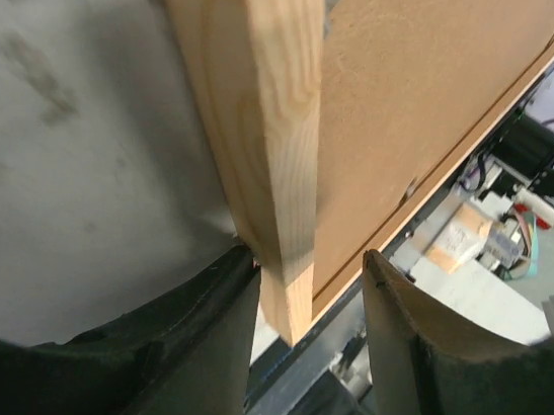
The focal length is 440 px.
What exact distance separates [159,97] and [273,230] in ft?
0.144

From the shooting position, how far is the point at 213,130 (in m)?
0.095

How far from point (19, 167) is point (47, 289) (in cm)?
3.4

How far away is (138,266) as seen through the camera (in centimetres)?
11.7

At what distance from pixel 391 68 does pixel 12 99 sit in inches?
4.65

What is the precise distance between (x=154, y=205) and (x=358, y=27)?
7.0cm

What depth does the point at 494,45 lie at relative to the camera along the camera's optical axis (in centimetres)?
22.9

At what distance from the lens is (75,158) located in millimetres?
81

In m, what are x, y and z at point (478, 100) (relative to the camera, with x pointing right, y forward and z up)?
(0.138, 0.287, 0.073)

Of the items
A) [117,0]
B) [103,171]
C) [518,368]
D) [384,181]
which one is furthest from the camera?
[384,181]

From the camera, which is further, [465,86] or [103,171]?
[465,86]

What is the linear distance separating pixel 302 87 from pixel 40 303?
0.237 ft

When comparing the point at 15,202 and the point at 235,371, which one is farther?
the point at 235,371

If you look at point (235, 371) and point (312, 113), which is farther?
point (235, 371)

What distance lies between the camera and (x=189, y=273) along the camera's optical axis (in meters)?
0.140

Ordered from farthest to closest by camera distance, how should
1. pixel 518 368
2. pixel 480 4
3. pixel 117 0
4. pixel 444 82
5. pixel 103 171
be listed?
pixel 444 82
pixel 480 4
pixel 103 171
pixel 117 0
pixel 518 368

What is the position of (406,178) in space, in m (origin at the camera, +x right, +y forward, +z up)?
(0.080, 0.263, 0.018)

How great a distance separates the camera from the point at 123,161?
9.0 cm

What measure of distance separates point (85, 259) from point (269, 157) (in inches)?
1.88

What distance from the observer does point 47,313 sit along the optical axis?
0.102m

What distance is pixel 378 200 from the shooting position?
0.816ft

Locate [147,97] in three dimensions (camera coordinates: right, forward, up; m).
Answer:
(-0.024, 0.083, 0.020)

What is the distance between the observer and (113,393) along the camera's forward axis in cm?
5.4
